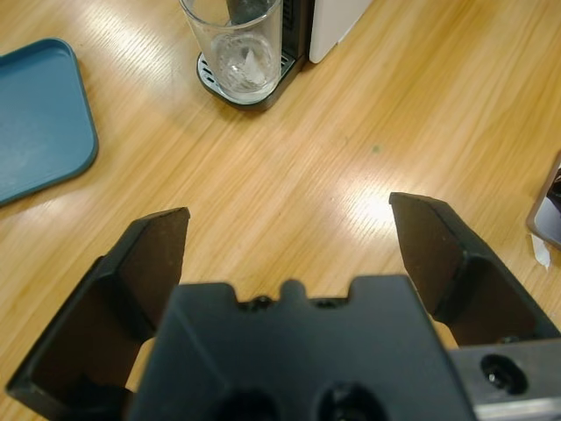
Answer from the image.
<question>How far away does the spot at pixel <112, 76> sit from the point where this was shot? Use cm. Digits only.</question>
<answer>28.3</answer>
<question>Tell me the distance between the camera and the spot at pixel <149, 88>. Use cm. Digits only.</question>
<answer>28.1</answer>
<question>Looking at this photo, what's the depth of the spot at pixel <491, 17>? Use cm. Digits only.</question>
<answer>30.1</answer>
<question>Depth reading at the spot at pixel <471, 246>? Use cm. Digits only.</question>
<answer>7.4</answer>
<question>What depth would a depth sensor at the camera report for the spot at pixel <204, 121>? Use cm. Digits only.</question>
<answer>27.6</answer>
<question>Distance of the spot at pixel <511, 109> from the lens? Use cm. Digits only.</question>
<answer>28.3</answer>
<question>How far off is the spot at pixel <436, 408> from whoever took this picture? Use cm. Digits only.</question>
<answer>3.8</answer>
